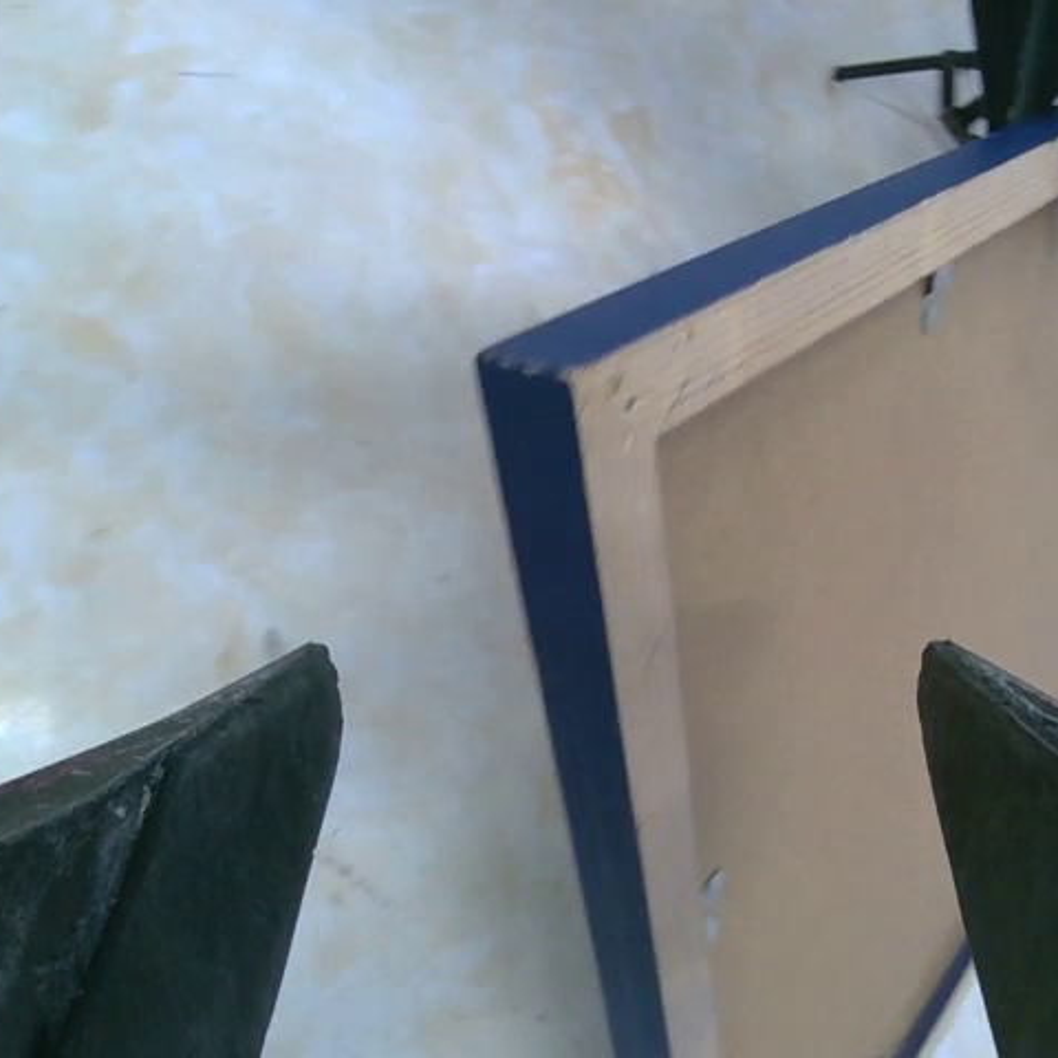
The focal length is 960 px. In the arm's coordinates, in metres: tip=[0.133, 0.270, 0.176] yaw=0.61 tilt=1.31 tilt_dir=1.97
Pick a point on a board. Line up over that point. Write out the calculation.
Board: at (838, 457)
Where the gripper would land: (629, 666)
Gap right in the image ≈ 0.047 m
Gap up in the image ≈ 0.049 m
Image right, in the arm's axes = (cos(yaw), sin(yaw)) = (cos(0.61), sin(0.61)) = (0.820, 0.573)
Image up, in the arm's axes = (-sin(yaw), cos(yaw)) = (-0.573, 0.820)
Move = gap right × image right + gap up × image up = 0.047 × (0.820, 0.573) + 0.049 × (-0.573, 0.820) = (0.010, 0.067) m
New position = tip + move = (0.133, 0.270) + (0.010, 0.067) = (0.143, 0.337) m
Length of the move = √(0.010² + 0.067²) = 0.068 m
Lined up to begin with (within 0.02 m)? 0.068 ≥ 0.02, so no
